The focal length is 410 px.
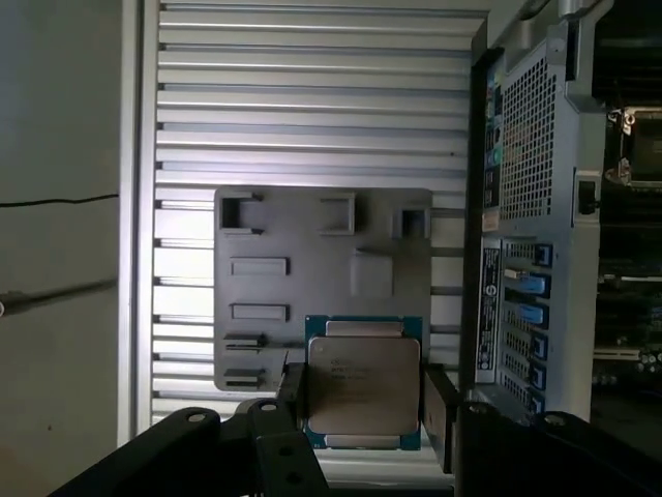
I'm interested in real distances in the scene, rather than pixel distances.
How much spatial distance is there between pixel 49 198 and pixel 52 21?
0.54 m

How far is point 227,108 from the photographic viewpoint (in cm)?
41.3

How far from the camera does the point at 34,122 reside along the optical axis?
1263 millimetres

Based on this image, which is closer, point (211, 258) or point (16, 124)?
point (211, 258)

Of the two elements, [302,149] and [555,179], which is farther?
[302,149]

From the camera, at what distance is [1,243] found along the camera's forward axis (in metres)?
1.28

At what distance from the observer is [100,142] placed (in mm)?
1259

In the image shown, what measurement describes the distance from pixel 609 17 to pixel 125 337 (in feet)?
1.77

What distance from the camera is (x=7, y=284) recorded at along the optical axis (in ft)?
4.22

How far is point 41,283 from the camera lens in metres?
1.28

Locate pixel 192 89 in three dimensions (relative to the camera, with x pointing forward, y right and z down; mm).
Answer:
(413, -141, -166)

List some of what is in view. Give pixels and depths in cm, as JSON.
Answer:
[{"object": "cpu", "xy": [362, 386], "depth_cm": 15.7}]

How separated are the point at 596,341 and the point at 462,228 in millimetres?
167

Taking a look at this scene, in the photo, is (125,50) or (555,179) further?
(125,50)

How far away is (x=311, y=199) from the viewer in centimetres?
40.8

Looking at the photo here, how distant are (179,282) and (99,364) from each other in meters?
1.09

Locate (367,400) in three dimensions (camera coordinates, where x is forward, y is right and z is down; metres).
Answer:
(0.157, 0.014, 0.056)

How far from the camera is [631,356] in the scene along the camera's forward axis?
380 mm
